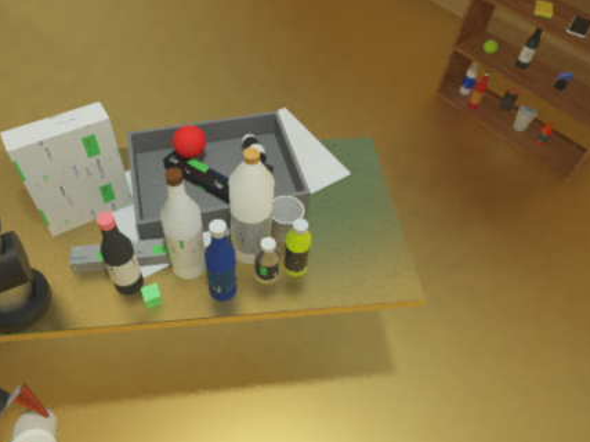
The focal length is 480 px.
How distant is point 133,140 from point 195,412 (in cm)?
92.6

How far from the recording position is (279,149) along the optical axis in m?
1.314

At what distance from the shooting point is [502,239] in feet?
7.010

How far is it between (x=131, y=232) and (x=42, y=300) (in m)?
0.237

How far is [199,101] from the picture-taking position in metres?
2.543

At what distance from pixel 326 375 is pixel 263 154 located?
2.966 feet

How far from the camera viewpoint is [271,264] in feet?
3.313

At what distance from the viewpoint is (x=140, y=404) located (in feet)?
5.335

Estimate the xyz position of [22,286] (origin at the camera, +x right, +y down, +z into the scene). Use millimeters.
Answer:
(-528, 126, 939)

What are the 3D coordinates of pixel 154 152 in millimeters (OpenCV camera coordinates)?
(-377, -184, 1275)

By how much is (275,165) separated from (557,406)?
131.0 centimetres

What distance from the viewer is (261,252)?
0.999 m

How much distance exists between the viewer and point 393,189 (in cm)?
226.4

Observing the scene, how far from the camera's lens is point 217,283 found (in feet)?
3.209
